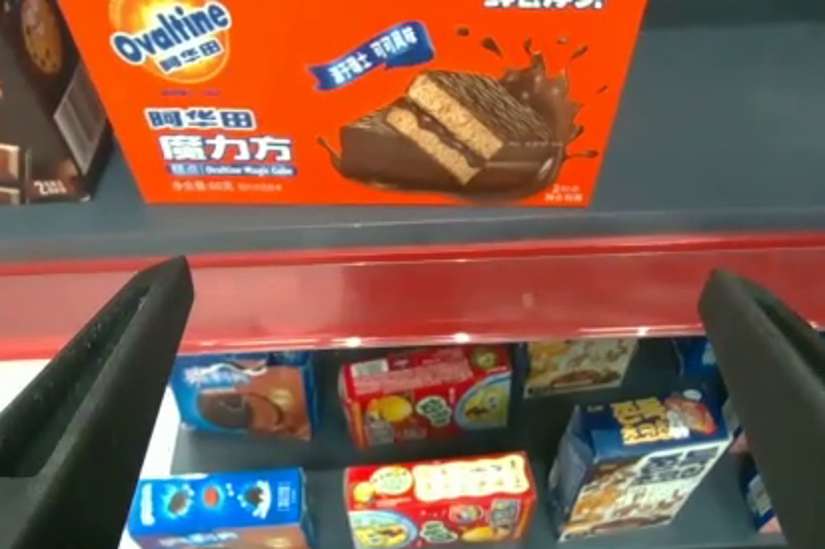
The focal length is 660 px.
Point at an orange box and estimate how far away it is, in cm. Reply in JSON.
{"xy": [316, 82], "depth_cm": 19.3}
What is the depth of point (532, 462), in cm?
54.1
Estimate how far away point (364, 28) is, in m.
0.18
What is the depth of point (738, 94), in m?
0.27
